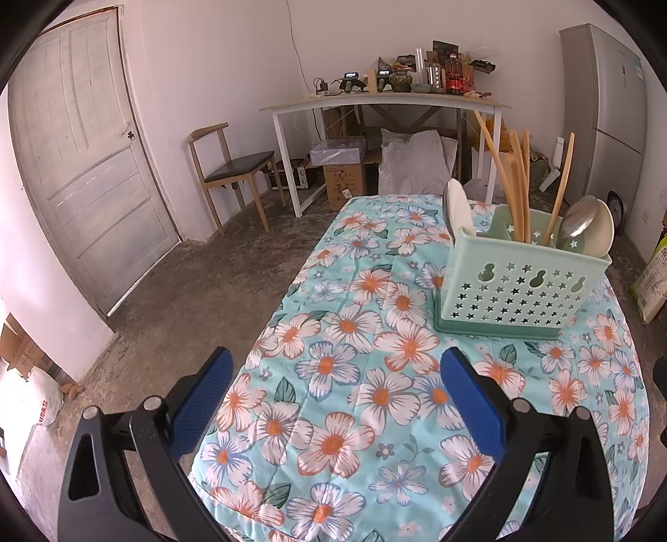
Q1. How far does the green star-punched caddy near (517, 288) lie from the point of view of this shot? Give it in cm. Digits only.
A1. 20.2

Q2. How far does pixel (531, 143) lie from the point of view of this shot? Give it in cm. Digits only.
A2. 141.1

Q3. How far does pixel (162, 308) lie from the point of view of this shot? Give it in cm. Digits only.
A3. 108.2

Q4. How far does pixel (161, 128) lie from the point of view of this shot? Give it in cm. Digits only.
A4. 103.0

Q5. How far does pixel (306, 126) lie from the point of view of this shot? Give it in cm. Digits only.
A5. 217.9

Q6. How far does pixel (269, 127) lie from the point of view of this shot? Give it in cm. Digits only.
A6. 179.7

